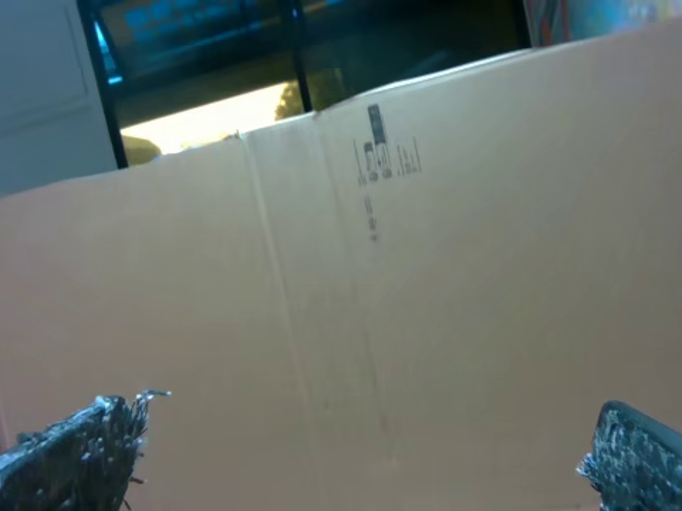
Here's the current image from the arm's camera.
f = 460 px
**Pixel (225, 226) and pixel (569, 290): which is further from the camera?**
pixel (225, 226)

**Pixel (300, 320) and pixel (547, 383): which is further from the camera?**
pixel (300, 320)

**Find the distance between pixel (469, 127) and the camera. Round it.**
0.74 meters

